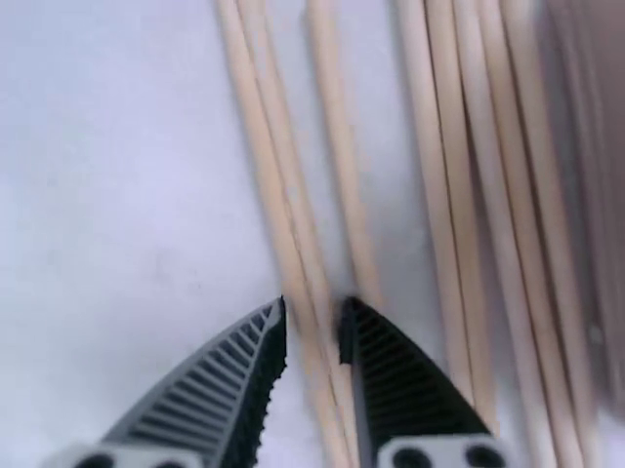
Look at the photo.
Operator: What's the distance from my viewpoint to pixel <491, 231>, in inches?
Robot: ~4.7 in
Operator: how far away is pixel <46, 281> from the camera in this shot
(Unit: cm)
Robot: ~13.2 cm
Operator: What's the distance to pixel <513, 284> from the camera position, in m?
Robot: ~0.119 m
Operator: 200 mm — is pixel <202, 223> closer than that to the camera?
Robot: yes
